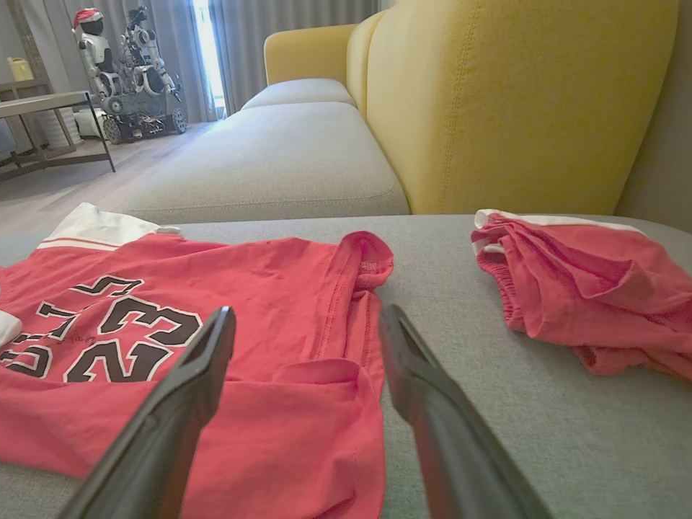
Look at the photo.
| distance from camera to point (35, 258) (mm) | 353 |
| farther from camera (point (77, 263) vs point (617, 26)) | point (617, 26) |
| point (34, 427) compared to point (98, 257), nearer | point (34, 427) |
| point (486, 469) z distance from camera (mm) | 59 |
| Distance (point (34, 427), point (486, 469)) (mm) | 231 |
